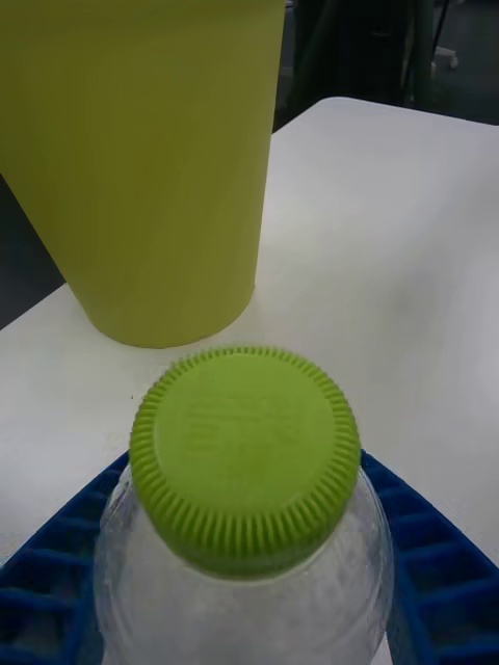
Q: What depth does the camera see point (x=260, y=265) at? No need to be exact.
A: 16 inches
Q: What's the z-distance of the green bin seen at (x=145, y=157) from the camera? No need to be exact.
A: 8 inches
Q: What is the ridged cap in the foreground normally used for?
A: It is used to close a bottle so that its contents don't spill.
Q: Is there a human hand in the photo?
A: No, there is no human hand in the photo.
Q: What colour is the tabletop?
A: The tabletop is white.
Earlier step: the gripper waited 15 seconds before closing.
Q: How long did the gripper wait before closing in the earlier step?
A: 15 seconds
